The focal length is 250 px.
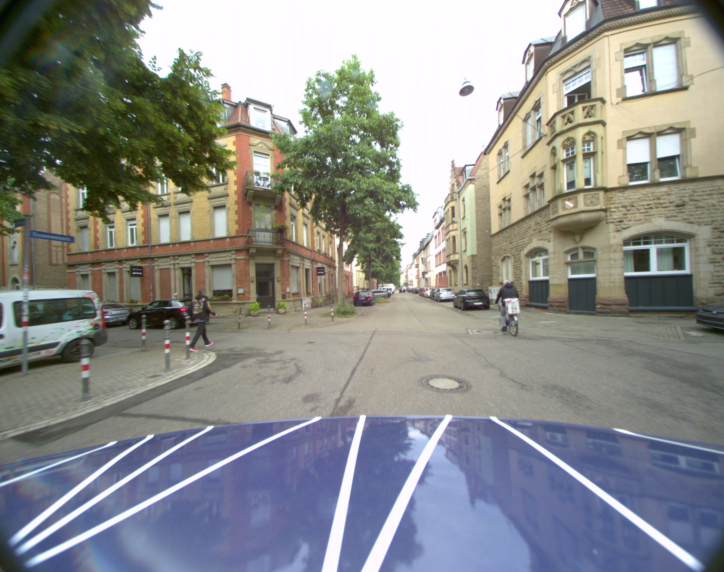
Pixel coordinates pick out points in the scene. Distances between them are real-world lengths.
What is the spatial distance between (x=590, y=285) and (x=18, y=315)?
18.2 metres

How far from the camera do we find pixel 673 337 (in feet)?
25.4

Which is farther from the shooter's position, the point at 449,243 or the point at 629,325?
the point at 449,243

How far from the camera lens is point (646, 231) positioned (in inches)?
403

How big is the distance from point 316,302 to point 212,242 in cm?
923

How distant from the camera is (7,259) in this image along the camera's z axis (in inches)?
912

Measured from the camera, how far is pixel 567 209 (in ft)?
36.0

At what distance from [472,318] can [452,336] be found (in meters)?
5.49

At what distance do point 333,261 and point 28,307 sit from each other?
2527 centimetres

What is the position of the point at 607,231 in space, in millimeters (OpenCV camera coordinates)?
(10231, -2385, 10637)

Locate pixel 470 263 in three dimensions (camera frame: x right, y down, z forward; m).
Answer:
(11.03, -2.59, 26.27)

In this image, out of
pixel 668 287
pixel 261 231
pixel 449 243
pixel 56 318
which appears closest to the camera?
pixel 56 318

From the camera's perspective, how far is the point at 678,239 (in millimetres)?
10190

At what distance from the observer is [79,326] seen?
6162mm

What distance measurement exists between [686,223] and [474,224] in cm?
1605

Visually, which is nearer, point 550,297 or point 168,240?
point 550,297

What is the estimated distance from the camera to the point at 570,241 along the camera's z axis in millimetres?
11687

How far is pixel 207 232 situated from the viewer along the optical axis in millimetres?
16490

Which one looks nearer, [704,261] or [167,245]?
[704,261]

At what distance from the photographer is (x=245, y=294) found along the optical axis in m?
15.8

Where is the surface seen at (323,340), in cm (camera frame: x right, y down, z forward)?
(-134, 173, 854)

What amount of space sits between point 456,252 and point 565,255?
18143mm

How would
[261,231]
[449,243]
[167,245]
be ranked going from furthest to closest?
[449,243]
[167,245]
[261,231]
